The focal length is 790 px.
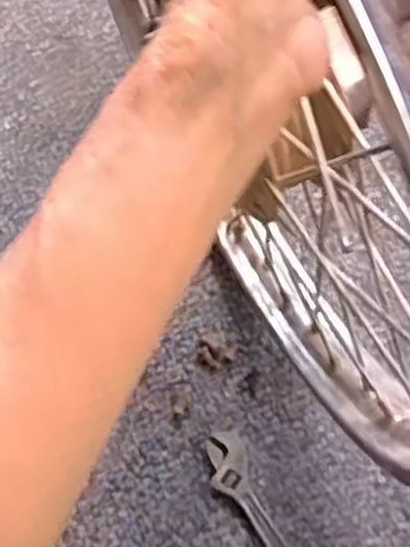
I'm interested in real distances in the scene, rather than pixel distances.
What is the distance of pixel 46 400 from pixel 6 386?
1.1cm

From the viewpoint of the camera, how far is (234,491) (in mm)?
700

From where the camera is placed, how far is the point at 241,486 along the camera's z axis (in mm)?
702

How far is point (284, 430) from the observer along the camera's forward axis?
0.714m

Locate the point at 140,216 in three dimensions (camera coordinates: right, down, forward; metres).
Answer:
(-0.018, -0.016, 0.223)

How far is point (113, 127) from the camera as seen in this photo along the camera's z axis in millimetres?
222

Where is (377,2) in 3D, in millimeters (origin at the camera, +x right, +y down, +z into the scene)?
(59, -91, 262)

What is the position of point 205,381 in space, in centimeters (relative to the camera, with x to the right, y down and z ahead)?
(-0.2, 8.8, 70.7)

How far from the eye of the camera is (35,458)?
0.217m

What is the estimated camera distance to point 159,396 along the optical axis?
706 mm

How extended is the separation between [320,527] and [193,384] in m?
0.150

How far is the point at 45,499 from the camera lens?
22.2 centimetres

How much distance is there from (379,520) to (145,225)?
1.835 ft

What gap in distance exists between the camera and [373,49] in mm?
252

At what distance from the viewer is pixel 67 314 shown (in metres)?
0.217

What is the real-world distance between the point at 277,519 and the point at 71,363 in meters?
0.526
